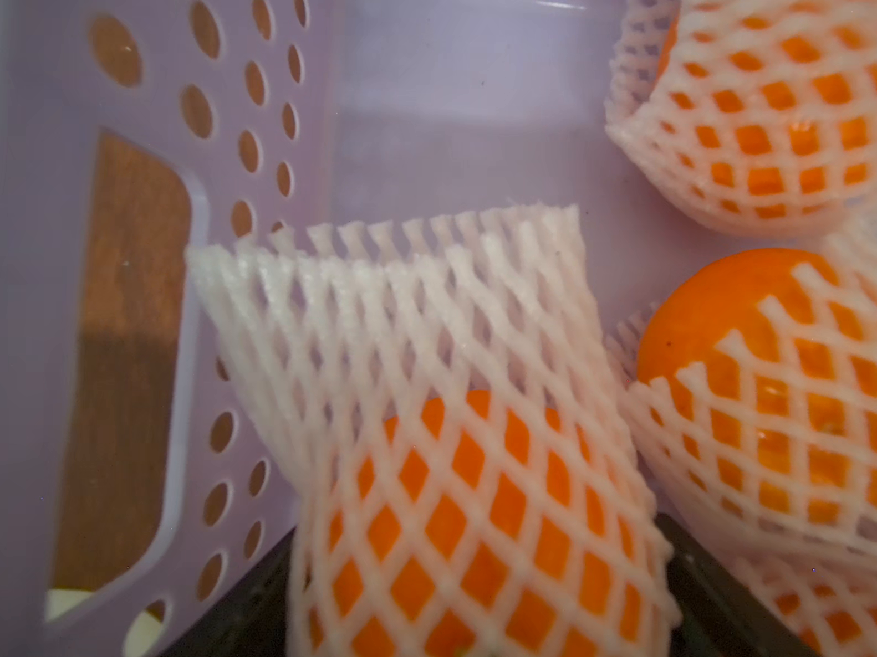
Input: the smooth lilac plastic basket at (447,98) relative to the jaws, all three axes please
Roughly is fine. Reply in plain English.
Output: It needs 0.01 m to the left, 0.10 m up and 0.08 m forward.
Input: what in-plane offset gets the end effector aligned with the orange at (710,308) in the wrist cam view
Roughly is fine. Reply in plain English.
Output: About 0.05 m to the right and 0.05 m up.
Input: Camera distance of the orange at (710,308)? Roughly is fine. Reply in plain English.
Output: Somewhere near 0.09 m.
